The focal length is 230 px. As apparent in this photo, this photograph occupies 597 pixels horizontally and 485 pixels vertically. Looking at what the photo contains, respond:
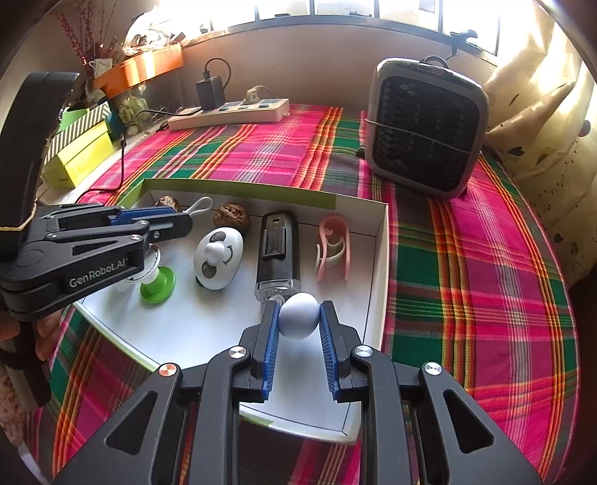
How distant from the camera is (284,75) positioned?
0.42m

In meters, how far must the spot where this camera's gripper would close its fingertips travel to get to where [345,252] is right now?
0.05

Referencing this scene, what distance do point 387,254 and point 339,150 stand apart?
19.8 cm

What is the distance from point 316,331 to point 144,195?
22.0 centimetres

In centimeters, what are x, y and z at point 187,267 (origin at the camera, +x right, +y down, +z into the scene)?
(-8.6, 1.3, 16.6)

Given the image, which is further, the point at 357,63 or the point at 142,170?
the point at 357,63

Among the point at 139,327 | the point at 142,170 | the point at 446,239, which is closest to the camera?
the point at 139,327

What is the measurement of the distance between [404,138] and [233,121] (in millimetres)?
310

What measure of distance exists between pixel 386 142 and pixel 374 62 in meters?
0.34

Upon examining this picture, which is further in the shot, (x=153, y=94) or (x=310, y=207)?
(x=153, y=94)

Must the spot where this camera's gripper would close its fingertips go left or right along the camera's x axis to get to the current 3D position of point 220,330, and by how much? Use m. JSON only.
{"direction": "left", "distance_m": 0.049}

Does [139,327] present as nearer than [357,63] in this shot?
Yes

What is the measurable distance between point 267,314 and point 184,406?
0.06 metres

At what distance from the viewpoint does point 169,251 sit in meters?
0.18

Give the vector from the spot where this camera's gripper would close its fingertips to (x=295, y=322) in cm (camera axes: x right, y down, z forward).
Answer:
(-0.2, -0.1, -2.1)

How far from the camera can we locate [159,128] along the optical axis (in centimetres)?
42.9

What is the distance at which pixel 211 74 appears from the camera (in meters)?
0.45

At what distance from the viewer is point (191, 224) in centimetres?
16.4

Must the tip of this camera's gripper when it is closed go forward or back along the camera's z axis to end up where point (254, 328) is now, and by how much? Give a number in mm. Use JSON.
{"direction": "back", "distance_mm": 33}

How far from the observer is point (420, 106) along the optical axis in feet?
0.49

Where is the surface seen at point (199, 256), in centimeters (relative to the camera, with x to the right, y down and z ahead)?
(-6.8, 0.4, 15.0)

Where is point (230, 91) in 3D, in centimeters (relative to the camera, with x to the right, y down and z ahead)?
(-17.4, -41.9, 48.2)

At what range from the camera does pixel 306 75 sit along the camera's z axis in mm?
413

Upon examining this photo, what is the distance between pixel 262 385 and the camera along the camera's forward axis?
0.07 meters

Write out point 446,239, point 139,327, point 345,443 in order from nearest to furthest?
point 345,443 → point 139,327 → point 446,239

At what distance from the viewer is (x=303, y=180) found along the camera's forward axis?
231 mm
